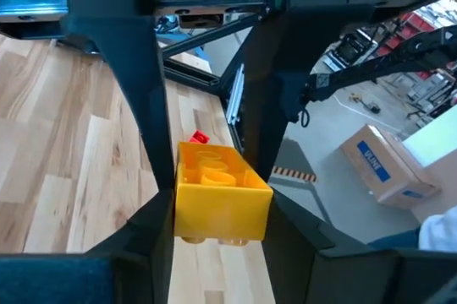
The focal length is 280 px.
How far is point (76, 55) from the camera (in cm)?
58.4
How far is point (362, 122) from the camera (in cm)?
391.2
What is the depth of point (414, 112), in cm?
407.8
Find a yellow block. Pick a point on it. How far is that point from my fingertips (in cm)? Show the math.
Where the fingertips would meet: at (217, 202), depth ≈ 11.0 cm
Yellow block: at (222, 195), depth ≈ 9.2 cm
Forward = object depth - fingertip depth = 9.2 - 11.0 = -1.8 cm
Right of the fingertips ≈ 0.0 cm
Down from the fingertips ≈ -0.5 cm
Total distance = sqrt(forward^2 + right^2 + down^2) = sqrt((-1.8)^2 + 0.0^2 + (-0.5)^2) = 1.9 cm
